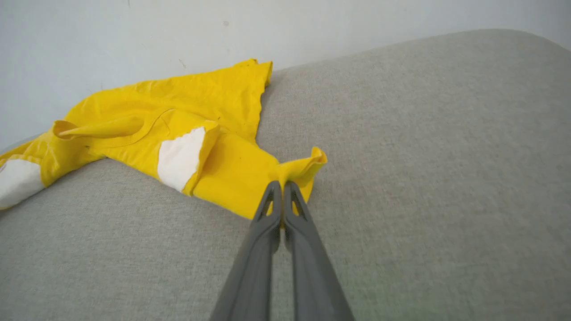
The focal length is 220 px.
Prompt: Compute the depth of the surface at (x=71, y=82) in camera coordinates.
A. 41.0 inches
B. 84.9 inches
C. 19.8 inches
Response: C. 19.8 inches

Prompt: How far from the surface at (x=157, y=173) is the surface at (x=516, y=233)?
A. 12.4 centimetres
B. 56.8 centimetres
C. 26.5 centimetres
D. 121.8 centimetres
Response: C. 26.5 centimetres

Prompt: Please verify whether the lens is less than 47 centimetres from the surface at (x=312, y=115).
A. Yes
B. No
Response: A. Yes

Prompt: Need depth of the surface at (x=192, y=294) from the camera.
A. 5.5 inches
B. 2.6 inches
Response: A. 5.5 inches

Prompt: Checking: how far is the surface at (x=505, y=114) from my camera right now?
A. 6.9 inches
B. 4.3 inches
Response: A. 6.9 inches

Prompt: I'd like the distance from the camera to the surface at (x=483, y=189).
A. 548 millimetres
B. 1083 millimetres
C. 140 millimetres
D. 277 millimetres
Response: C. 140 millimetres

